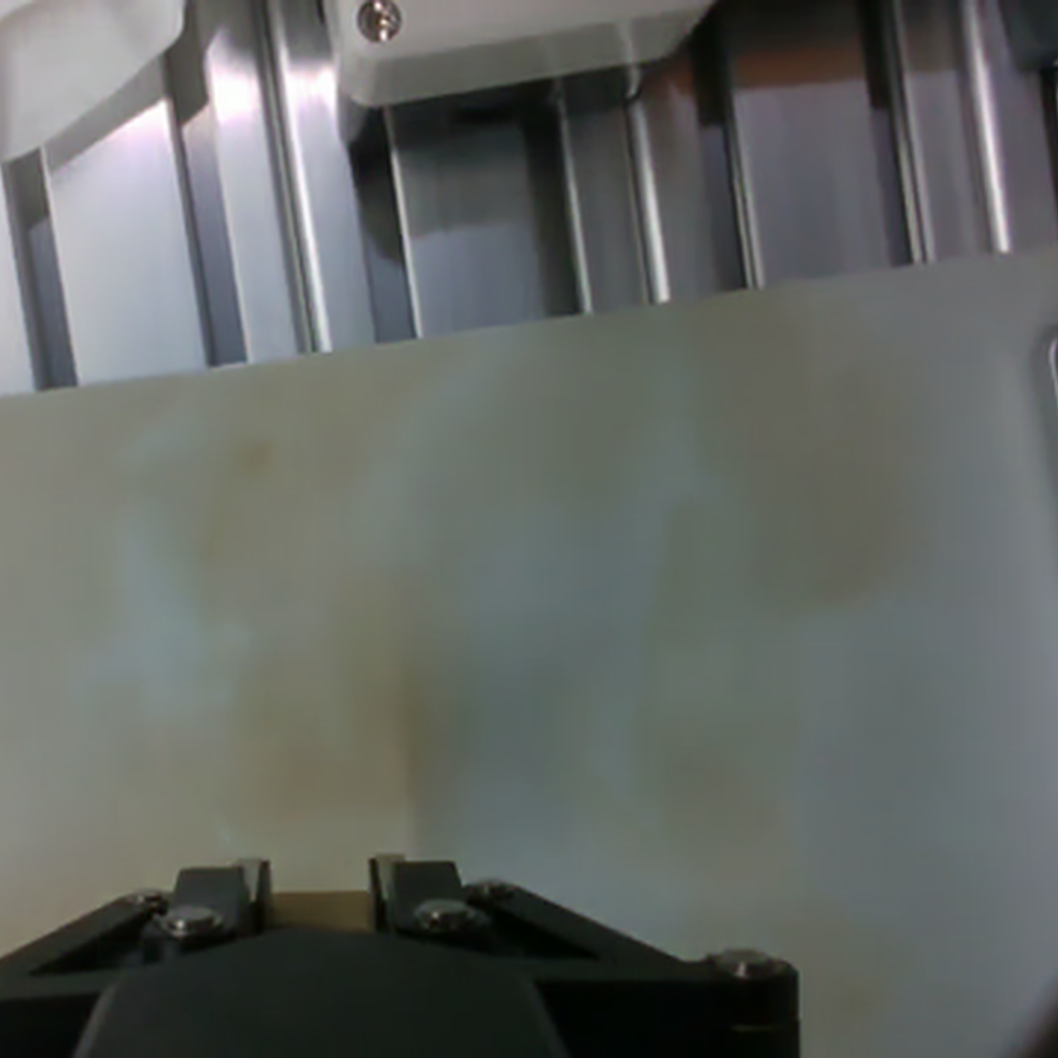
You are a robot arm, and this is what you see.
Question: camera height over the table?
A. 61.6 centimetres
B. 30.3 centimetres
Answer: B

